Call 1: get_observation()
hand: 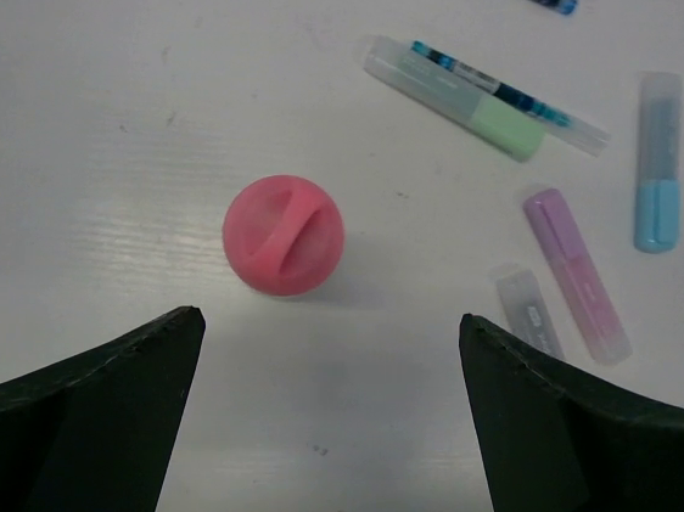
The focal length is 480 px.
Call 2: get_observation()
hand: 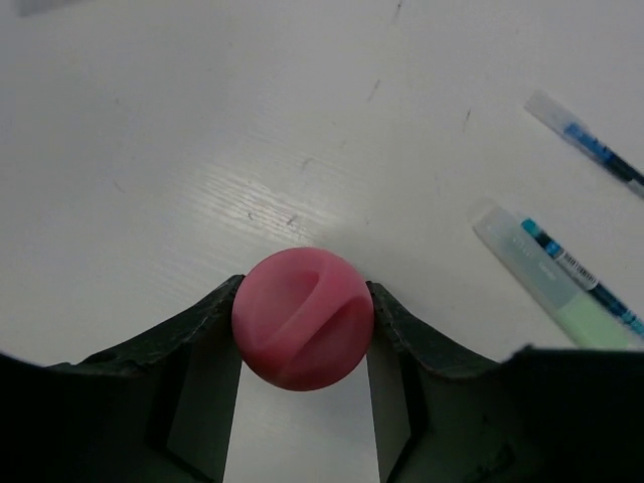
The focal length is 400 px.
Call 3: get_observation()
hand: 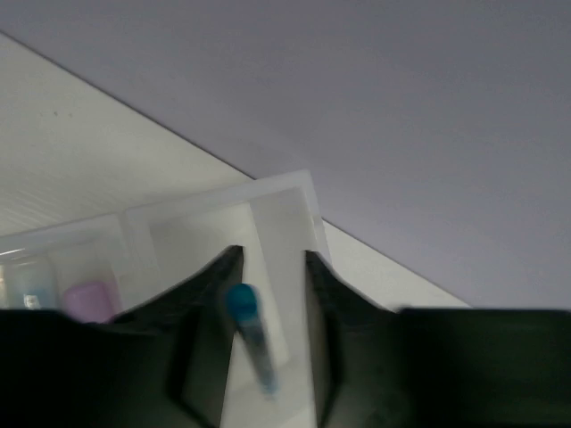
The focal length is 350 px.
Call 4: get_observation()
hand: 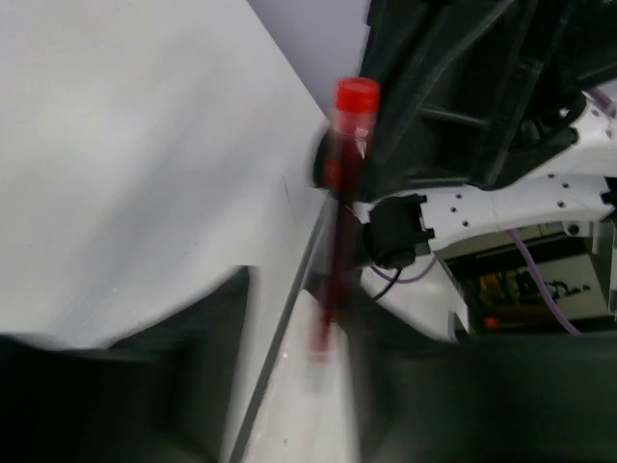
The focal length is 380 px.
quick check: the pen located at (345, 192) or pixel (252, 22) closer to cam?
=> The pen located at (345, 192)
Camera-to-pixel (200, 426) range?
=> Roughly 8.4 cm
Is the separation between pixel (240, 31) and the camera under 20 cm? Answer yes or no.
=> No
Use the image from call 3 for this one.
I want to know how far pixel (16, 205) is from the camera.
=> Roughly 21.4 cm
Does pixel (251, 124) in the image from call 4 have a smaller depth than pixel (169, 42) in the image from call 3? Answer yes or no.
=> No
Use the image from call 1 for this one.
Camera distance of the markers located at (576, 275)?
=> Roughly 30.6 cm
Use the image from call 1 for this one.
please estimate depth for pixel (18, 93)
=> Roughly 26.8 cm
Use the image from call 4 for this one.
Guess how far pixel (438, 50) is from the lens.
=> Roughly 11.4 cm
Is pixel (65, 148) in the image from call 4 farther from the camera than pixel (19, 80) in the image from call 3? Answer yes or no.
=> Yes
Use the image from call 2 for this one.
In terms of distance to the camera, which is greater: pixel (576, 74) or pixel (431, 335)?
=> Pixel (576, 74)
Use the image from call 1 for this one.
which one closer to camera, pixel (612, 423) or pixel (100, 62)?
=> Pixel (612, 423)
